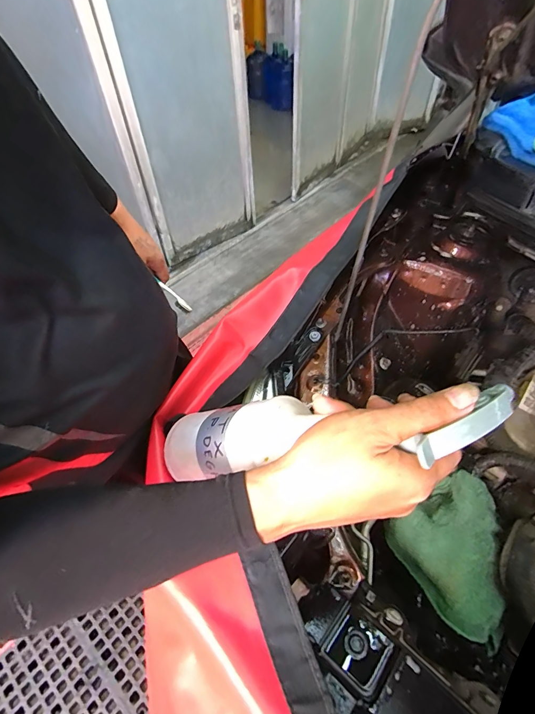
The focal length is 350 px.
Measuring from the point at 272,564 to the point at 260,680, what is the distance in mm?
88

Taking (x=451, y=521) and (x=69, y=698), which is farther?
(x=69, y=698)

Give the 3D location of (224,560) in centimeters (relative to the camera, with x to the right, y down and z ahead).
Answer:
(-4.3, 20.2, 34.2)

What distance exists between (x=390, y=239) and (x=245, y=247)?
1.527 metres

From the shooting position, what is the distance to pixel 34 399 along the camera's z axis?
0.824 ft

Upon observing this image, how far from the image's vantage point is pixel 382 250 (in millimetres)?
606

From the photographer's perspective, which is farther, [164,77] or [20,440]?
[164,77]

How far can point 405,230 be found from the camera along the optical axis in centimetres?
64.7

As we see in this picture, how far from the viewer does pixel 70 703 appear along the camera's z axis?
810 mm

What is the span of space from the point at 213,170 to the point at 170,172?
0.812ft

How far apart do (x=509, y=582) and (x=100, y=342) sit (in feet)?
1.765

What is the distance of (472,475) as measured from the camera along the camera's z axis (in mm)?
451

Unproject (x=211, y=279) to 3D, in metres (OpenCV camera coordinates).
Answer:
(-0.316, -0.431, 1.972)

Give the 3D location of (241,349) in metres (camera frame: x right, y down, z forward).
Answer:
(-0.038, -0.011, 0.509)

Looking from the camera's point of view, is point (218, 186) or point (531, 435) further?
point (218, 186)

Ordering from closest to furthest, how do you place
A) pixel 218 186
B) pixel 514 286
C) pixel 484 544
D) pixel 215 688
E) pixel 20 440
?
pixel 20 440
pixel 215 688
pixel 484 544
pixel 514 286
pixel 218 186

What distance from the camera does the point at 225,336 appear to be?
19.43 inches

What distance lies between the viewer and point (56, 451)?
11.65 inches

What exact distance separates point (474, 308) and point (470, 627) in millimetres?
475

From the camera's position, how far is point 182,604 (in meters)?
0.328

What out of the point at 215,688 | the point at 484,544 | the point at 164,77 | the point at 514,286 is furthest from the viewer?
the point at 164,77

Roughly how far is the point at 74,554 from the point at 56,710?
1.017 metres

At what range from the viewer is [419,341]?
0.674m
